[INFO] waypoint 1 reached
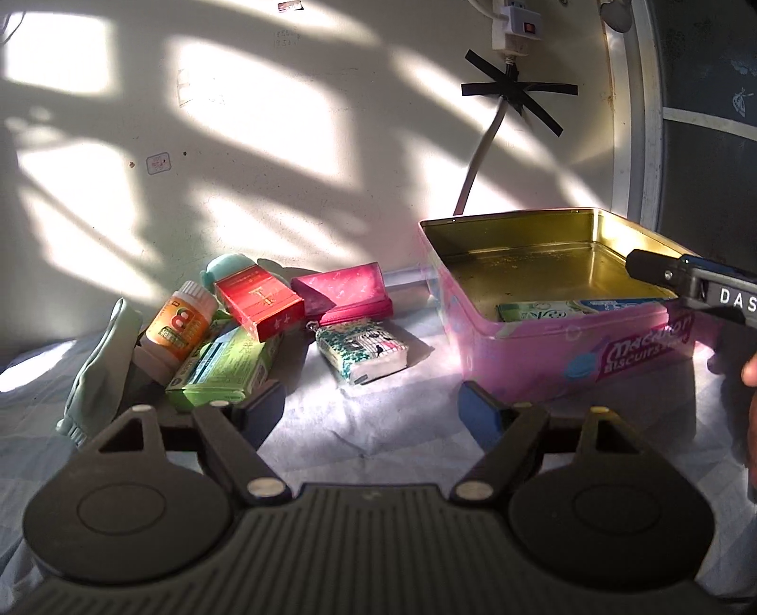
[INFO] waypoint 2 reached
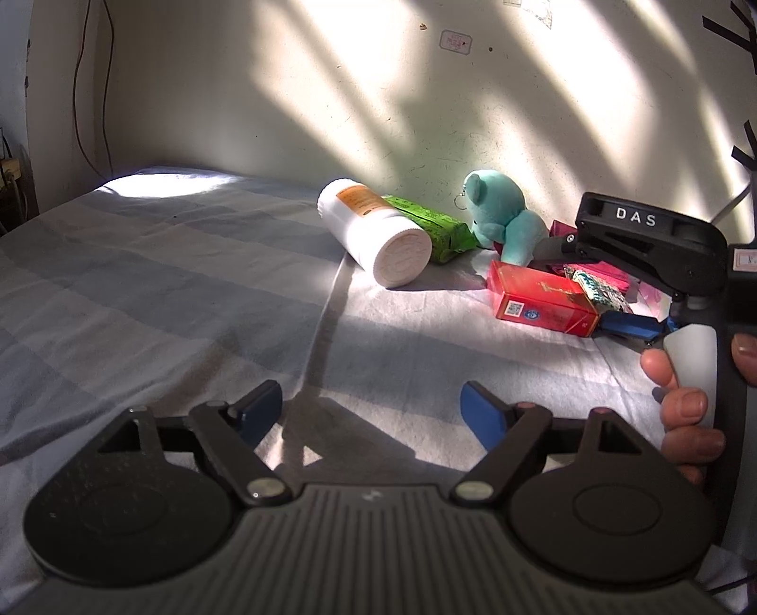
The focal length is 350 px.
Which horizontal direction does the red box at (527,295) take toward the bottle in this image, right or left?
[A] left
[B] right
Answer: [A]
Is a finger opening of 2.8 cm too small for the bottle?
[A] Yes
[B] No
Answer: [A]
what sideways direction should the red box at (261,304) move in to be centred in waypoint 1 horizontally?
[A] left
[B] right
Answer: [B]
